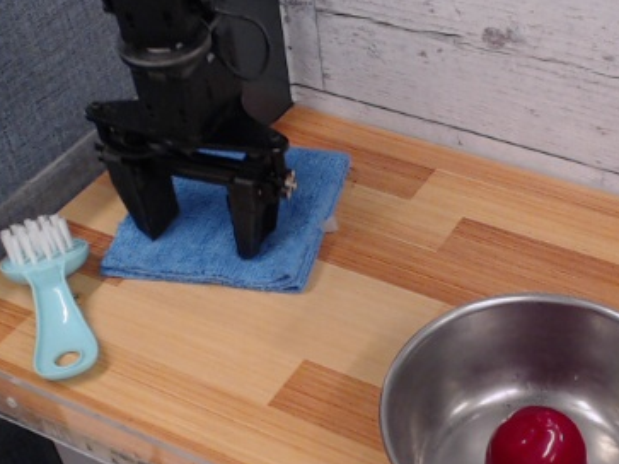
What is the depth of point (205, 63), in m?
0.458
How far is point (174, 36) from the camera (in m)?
0.434
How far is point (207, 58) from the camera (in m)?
0.459
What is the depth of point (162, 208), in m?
0.530
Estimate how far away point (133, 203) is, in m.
0.509
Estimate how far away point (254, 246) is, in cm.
50.5
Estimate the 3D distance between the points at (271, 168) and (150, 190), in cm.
7.5
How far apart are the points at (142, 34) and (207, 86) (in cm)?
3.9
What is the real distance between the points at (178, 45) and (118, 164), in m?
0.081
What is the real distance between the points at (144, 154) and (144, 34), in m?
0.075
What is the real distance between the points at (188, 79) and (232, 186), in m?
0.054
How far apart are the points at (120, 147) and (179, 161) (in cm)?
3.0
